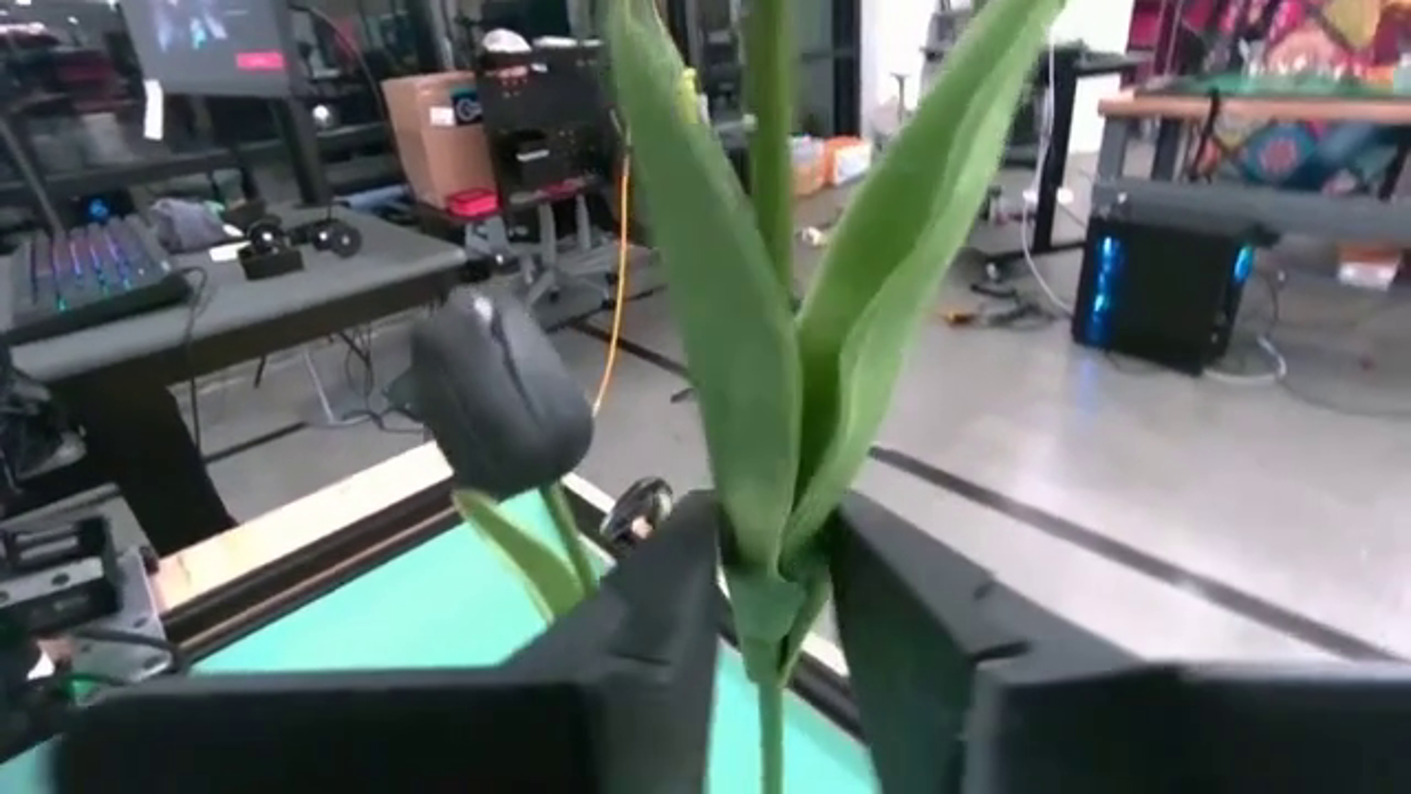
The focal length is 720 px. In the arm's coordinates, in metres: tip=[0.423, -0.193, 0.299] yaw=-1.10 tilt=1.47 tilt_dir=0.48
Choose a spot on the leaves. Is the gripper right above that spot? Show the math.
Leaves: at (759, 561)
Spot straight below the gripper: (788, 519)
Gap right in the picture: about -0.005 m
Gap up in the picture: about -0.008 m
Picture right, in the arm's axes = (cos(yaw), sin(yaw)) = (cos(-1.10), sin(-1.10)) = (0.454, -0.891)
Picture up, in the arm's axes = (-sin(yaw), cos(yaw)) = (0.891, 0.454)
Move = gap right * picture right + gap up * picture up = -0.005 * (0.454, -0.891) + (-0.008) * (0.891, 0.454) = (-0.009, 0.001) m
New position = tip + move = (0.423, -0.193) + (-0.009, 0.001) = (0.414, -0.192) m
Length of the move = sqrt((-0.009)^2 + 0.001^2) = 0.009 m
Lined up (within 0.02 m)? 0.009 < 0.02, so yes
